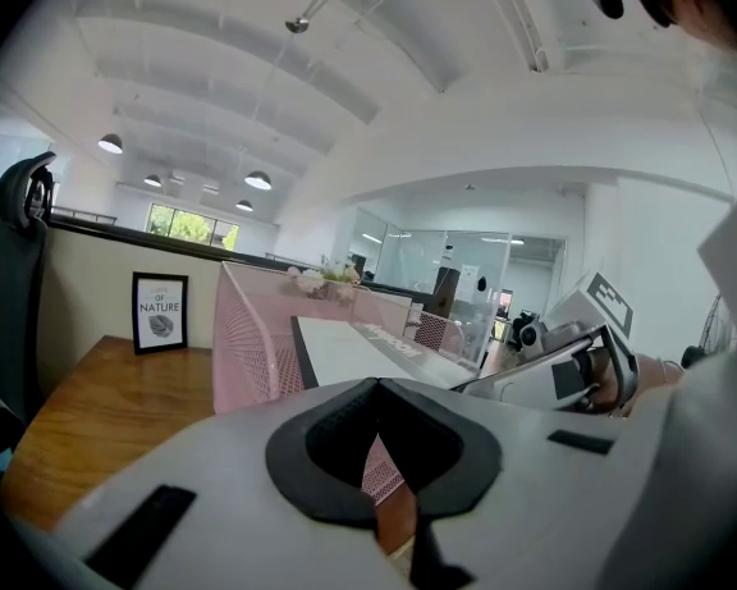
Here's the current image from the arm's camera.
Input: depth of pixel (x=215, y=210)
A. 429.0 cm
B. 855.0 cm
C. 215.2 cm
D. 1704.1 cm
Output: A
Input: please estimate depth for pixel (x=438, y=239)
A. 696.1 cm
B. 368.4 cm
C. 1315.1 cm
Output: B
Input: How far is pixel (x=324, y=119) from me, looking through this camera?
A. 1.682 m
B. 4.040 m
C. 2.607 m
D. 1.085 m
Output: C
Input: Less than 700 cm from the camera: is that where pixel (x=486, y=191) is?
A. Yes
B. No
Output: A
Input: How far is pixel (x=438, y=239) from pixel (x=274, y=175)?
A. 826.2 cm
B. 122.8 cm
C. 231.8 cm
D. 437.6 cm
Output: D
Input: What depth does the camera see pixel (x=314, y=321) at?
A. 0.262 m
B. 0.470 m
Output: A
